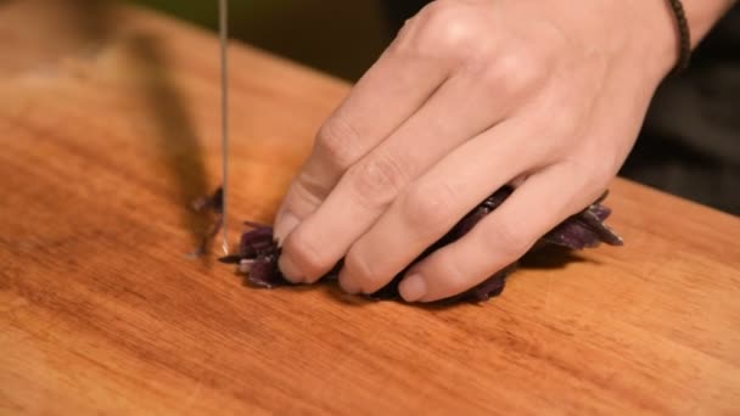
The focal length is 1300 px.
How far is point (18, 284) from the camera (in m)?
0.420
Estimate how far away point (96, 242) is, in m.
0.442
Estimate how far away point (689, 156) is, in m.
0.520
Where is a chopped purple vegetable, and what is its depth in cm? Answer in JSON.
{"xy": [562, 234], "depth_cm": 42.2}
